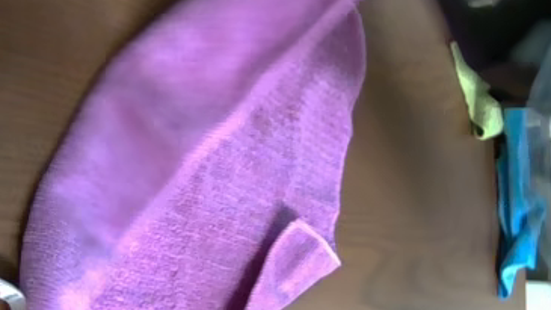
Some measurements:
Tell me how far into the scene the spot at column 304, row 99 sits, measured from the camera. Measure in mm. 375 mm
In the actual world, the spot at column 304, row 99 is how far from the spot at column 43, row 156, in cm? 20.2 cm
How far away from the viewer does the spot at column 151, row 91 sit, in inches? 10.4 in
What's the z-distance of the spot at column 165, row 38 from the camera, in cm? 27.2 cm
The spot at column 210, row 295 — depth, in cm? 29.4 cm
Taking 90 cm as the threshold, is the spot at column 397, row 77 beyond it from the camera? no
